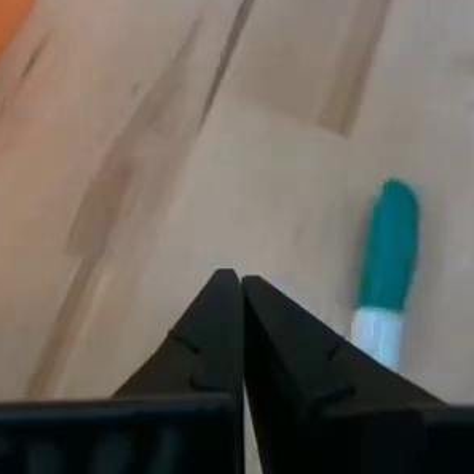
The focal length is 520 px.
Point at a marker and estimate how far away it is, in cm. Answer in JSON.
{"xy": [391, 246], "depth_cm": 14.1}
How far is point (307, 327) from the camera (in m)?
0.080
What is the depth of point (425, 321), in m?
0.143
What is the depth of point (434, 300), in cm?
14.5
